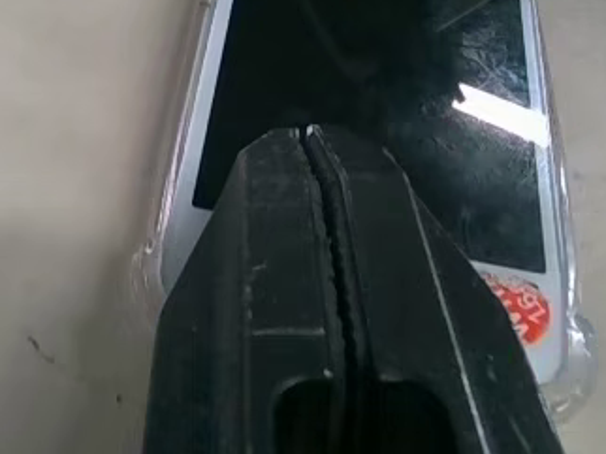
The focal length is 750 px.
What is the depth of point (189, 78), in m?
0.12
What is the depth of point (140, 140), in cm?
11.3
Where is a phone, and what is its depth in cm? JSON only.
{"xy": [369, 0], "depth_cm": 13.0}
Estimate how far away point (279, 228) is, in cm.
7.0
